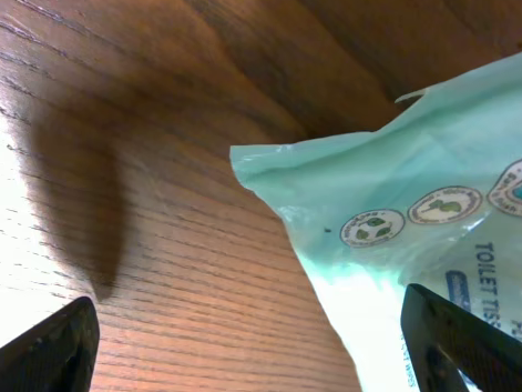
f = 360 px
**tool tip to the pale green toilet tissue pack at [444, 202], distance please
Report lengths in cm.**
6.2 cm

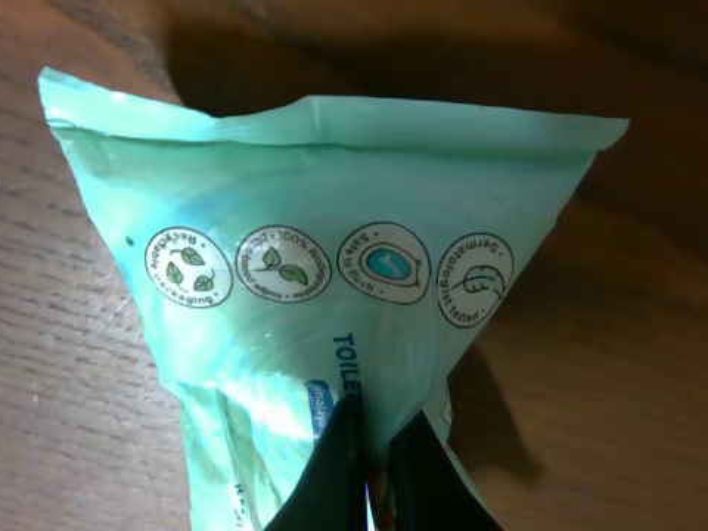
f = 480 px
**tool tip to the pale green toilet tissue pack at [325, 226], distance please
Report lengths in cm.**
4.3 cm

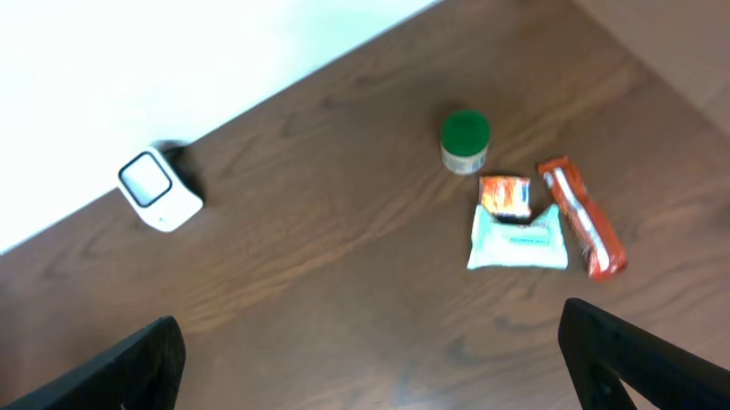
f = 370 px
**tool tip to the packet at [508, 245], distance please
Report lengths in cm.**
44.8 cm

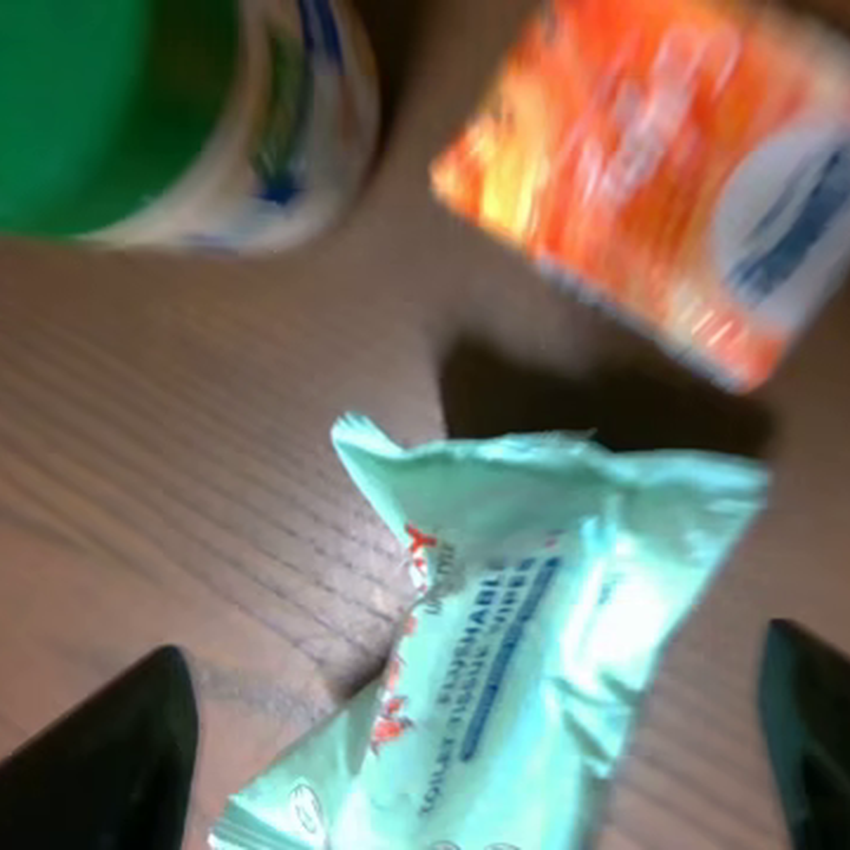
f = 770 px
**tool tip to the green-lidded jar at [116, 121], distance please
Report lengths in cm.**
8.5 cm

